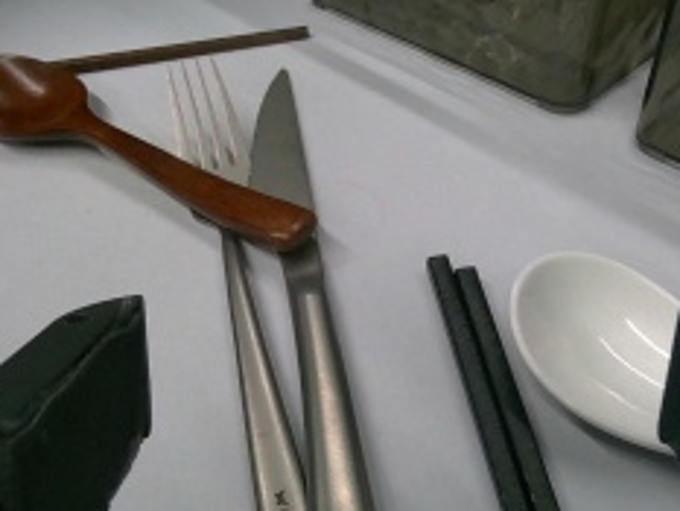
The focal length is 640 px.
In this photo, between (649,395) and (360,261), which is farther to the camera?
(360,261)

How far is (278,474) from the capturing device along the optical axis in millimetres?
139

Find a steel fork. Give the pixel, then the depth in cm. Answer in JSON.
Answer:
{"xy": [234, 293], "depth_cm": 17.8}

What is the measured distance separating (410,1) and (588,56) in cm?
7.5

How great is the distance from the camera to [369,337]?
0.544 ft

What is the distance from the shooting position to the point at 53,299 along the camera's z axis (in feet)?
0.620

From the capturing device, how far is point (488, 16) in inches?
8.73

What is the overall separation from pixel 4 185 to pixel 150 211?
0.210 ft

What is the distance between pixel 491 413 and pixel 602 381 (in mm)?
25

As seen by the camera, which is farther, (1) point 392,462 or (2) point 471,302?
(2) point 471,302

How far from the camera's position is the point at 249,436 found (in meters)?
0.148

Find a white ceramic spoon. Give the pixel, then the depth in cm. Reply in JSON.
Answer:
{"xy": [582, 337], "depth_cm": 14.5}

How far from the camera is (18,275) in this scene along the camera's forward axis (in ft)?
0.648

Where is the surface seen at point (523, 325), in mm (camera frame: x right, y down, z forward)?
(41, 16, 139)

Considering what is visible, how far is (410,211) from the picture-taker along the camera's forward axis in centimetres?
19.6

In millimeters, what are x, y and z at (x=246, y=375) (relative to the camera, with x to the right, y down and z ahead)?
(-23, 30, 159)

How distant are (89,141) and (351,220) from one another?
0.102 meters

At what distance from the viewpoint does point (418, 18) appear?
250mm
